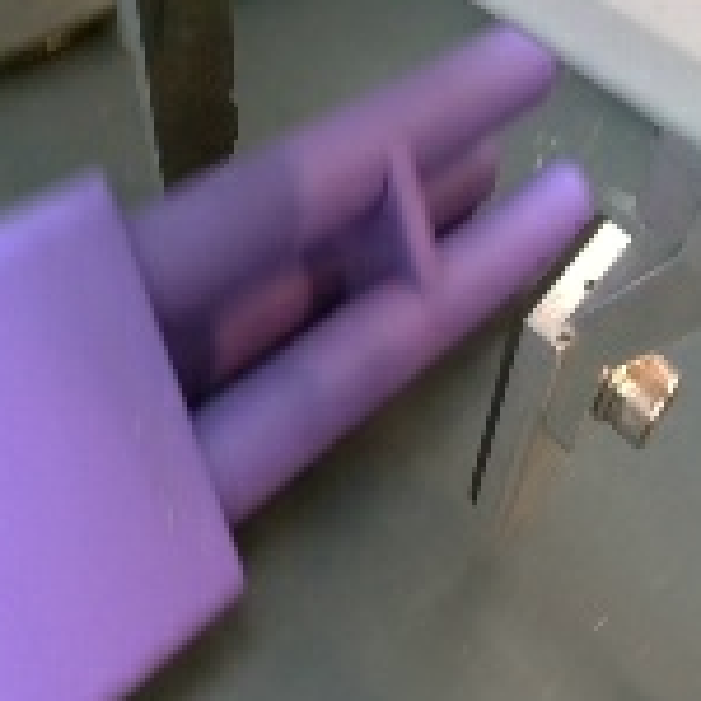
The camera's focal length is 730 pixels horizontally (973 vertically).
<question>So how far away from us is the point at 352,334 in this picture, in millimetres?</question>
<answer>135</answer>
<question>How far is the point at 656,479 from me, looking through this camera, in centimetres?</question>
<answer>16.0</answer>
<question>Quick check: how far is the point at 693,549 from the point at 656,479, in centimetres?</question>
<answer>1.4</answer>
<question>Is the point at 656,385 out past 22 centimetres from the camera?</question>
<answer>no</answer>
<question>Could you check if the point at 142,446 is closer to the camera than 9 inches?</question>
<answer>yes</answer>
